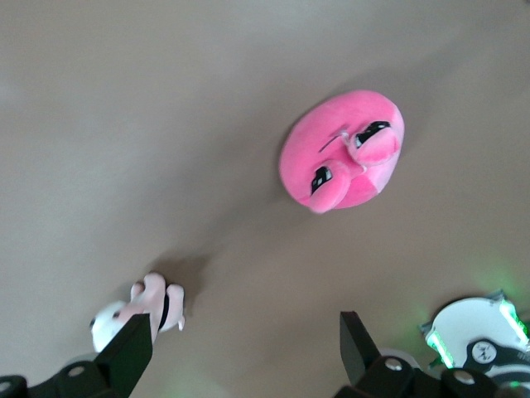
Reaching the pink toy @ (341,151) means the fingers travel 10cm to the right, 9cm up and 23cm forward.
